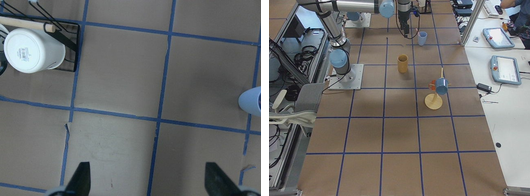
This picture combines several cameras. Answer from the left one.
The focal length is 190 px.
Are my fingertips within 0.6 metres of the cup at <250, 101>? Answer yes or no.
yes
